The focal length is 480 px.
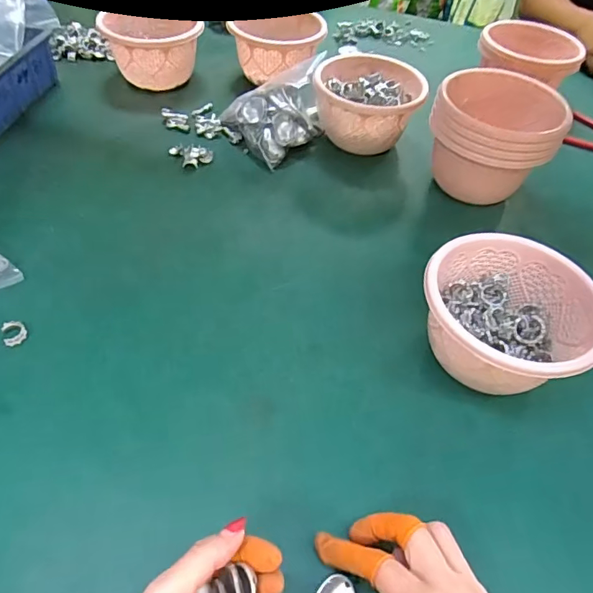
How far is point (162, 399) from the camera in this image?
412 millimetres

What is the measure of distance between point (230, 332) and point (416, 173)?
364 mm

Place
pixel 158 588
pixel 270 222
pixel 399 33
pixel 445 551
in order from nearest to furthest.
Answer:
pixel 158 588
pixel 445 551
pixel 270 222
pixel 399 33

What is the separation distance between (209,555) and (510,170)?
1.685 feet

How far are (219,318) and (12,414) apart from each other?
194 mm

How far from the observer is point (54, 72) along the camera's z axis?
72.4 cm

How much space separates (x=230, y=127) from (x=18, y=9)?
356 mm

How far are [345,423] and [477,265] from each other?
0.20 metres

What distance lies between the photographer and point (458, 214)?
1.985ft

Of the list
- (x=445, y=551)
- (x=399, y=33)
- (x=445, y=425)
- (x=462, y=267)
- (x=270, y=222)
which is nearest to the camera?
(x=445, y=551)

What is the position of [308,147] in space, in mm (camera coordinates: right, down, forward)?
(17, -212, 678)

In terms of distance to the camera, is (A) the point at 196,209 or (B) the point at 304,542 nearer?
(B) the point at 304,542

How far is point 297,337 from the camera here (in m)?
0.47

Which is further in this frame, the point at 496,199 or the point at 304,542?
the point at 496,199

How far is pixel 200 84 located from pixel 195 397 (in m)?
0.54

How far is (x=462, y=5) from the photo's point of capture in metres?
2.33

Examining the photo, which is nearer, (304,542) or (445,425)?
(304,542)

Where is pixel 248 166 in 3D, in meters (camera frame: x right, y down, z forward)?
(-0.063, -0.172, 0.635)

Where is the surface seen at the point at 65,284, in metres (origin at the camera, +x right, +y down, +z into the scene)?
(-0.231, -0.012, 0.480)

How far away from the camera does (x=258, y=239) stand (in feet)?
1.81

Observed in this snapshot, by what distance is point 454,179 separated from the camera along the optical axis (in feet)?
1.96

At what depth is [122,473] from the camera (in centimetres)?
37.0

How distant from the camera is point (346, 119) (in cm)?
61.6
